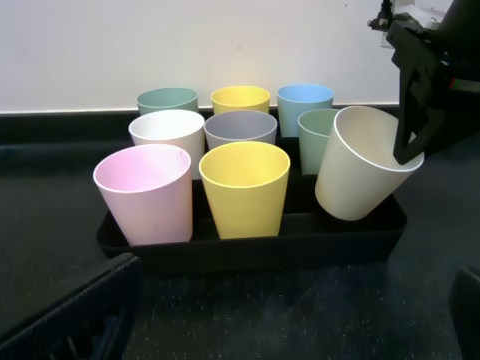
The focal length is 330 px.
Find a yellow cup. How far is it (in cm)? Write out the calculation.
Position in the image: (243, 166)
Edges: (242, 141), (249, 236)
Size in pixels = √((249 - 242)² + (236 - 141)²) = 95 px
True size ≈ 8.4 cm
Depth = focal length · true size / size in pixels = 330 · 8.4 / 95 = 29.2 cm
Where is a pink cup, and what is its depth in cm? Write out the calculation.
Position in the image: (143, 174)
Edges: (141, 145), (144, 244)
Size in pixels = √((144 - 141)² + (244 - 145)²) = 99 px
True size ≈ 8.7 cm
Depth = focal length · true size / size in pixels = 330 · 8.7 / 99 = 29.0 cm
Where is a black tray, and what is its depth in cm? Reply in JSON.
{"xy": [319, 240], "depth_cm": 26.6}
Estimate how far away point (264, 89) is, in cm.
41.9
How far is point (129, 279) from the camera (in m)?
0.100
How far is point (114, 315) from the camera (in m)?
0.093
